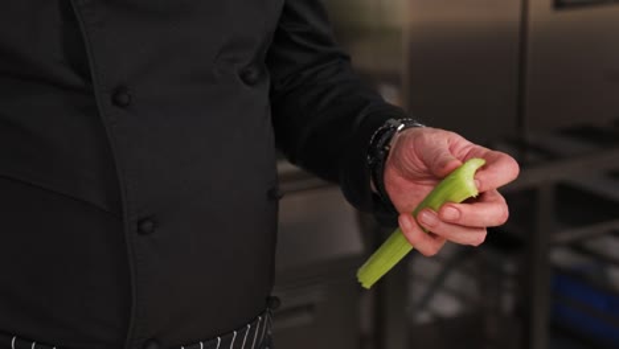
Query: Next, the distance between the celery rib at (433, 201) and the spot at pixel (167, 296). Give it in feet. Tell me briefly.
Result: About 0.8 ft.
Query: Next, the distance between the spot at pixel (151, 243) and the spot at pixel (236, 172). Give it in feet. Tell me briefly.
Result: About 0.3 ft.
Query: depth from camera for the celery rib at (433, 201)
Give it in feet. Tell me briefly.
Result: 3.6 ft, roughly.
